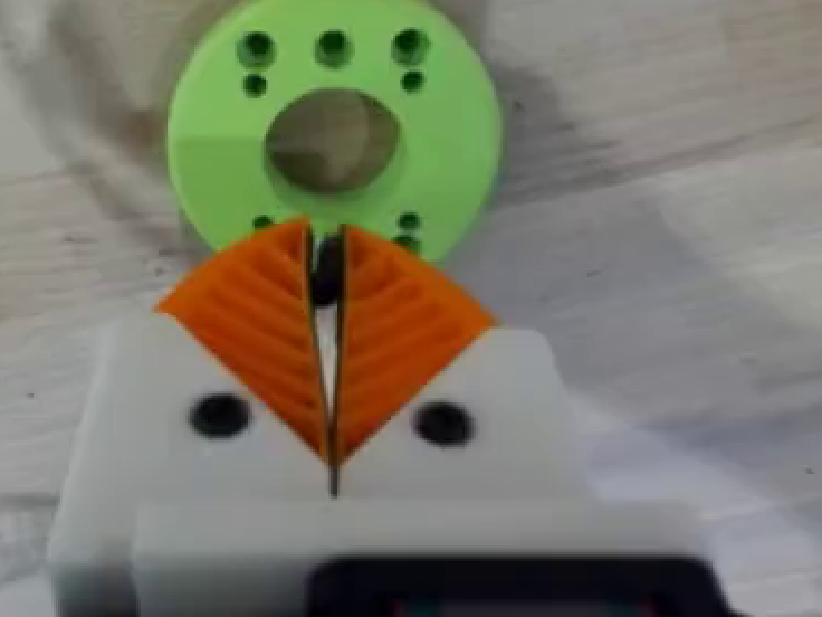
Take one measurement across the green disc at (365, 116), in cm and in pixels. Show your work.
Real size ~ 8.5 cm
Opposite edges: (174, 105), (499, 125)
Apparent size = sqrt((499 - 174)**2 + (125 - 105)**2) = 326 px
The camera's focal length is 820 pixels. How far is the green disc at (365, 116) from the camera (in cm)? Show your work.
Depth = focal length * real size / apparent size = 820 * 8.5 / 326 = 21.4 cm
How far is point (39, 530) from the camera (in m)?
0.301
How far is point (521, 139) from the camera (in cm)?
23.7
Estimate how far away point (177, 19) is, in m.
0.220
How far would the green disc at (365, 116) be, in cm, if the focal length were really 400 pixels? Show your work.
Depth = focal length * real size / apparent size = 400 * 8.5 / 326 = 10.4 cm
